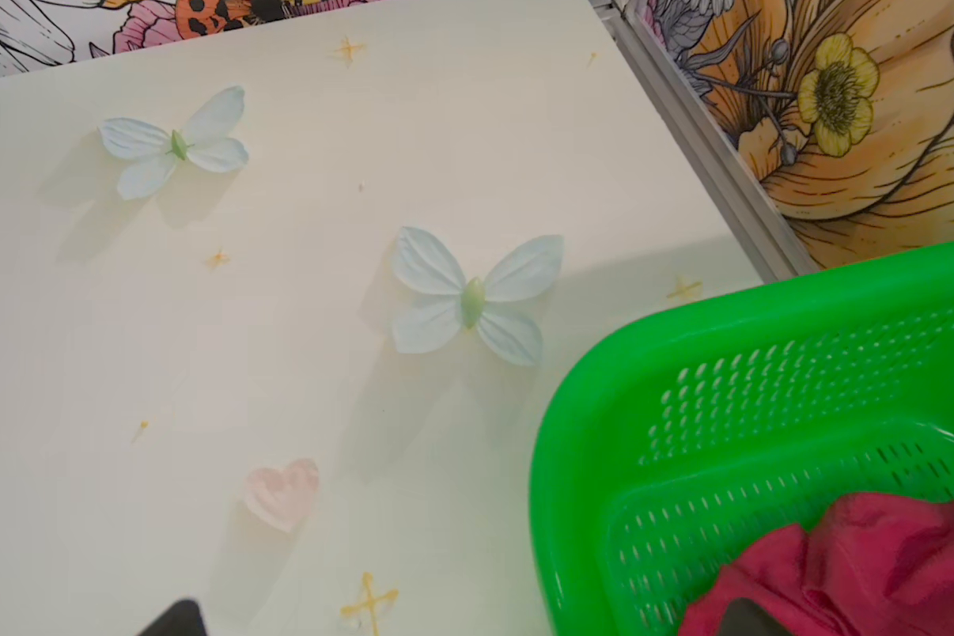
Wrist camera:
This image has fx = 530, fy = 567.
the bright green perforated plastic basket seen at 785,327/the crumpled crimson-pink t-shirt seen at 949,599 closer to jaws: The bright green perforated plastic basket
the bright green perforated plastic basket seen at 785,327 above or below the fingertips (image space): Above
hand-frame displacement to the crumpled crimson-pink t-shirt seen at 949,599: Right: 179 mm, then down: 87 mm, then forward: 70 mm
